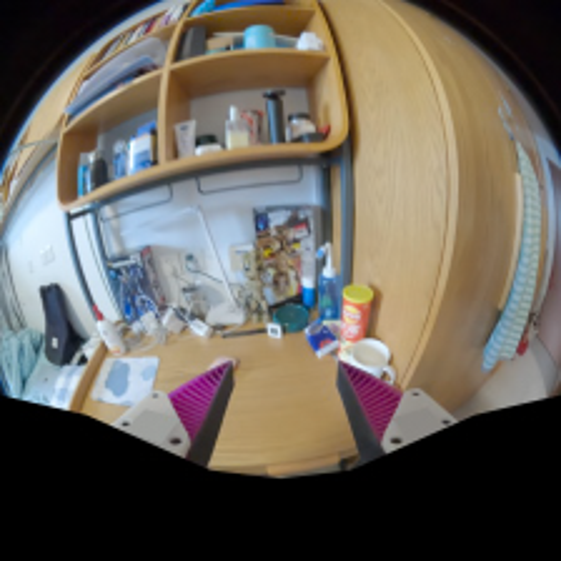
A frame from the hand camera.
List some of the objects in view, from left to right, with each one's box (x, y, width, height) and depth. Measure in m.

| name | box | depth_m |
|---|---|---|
| blue patterned cloth | [90, 358, 70, 48] | 0.499 |
| clear glass bottle | [225, 105, 25, 45] | 0.394 |
| green bowl | [273, 303, 35, 30] | 0.767 |
| blue and white box | [306, 321, 35, 37] | 0.633 |
| blue pump bottle | [318, 243, 23, 78] | 0.686 |
| white mug | [341, 338, 55, 48] | 0.495 |

